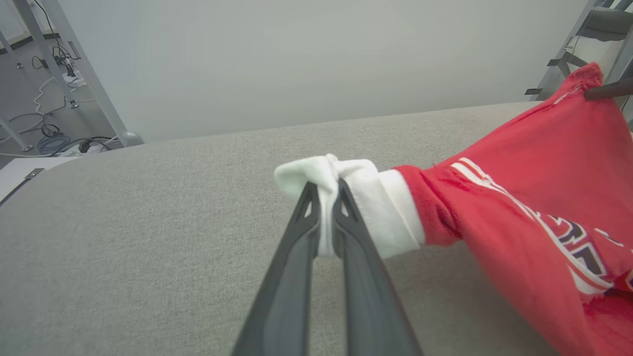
**Give me the depth of the grey wall at (317, 60). Roughly is fine. Don't use digits.**
Fifty-four centimetres.

**Is the spot at (304, 140) in excess of 20 centimetres from the lens?**
Yes.

**Work out how far the grey wall at (317, 60) is from the spot at (322, 28). Roughly is fine. Don't use digits.**
Six centimetres.

**What's the camera depth reading for the spot at (322, 28)? Roughly is fine. Don't use digits.**
Fifty centimetres.

**What is the distance between the spot at (184, 338) and the spot at (394, 131), measured point to point? Roughly is fine. Don't use digits.**
Thirty-six centimetres.

